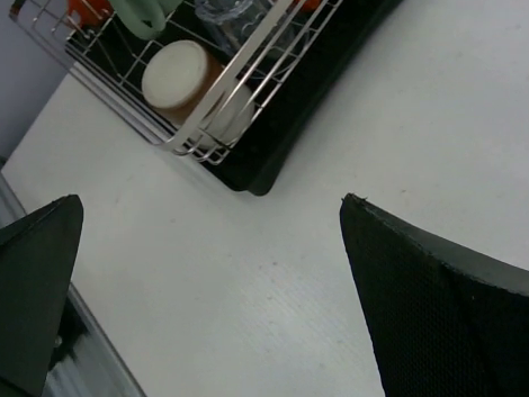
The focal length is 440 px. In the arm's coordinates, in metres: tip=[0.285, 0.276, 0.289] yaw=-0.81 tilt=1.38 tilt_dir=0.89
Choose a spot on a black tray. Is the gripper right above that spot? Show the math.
Black tray: at (252, 167)
Where the gripper would land: (392, 295)
Offset right in the picture: about -0.098 m
Offset up in the picture: about 0.118 m
Picture right, in the arm's axes = (cos(yaw), sin(yaw)) = (cos(-0.81), sin(-0.81)) = (0.689, -0.724)
Picture up, in the arm's axes = (-sin(yaw), cos(yaw)) = (0.724, 0.689)
Move = offset right * picture right + offset up * picture up = -0.098 * (0.689, -0.724) + 0.118 * (0.724, 0.689) = (0.018, 0.152) m
New position = tip + move = (0.285, 0.276) + (0.018, 0.152) = (0.303, 0.428) m
Distance to move = sqrt(0.018^2 + 0.152^2) = 0.153 m
Lined up (within 0.02 m)? 0.153 >= 0.02, so no
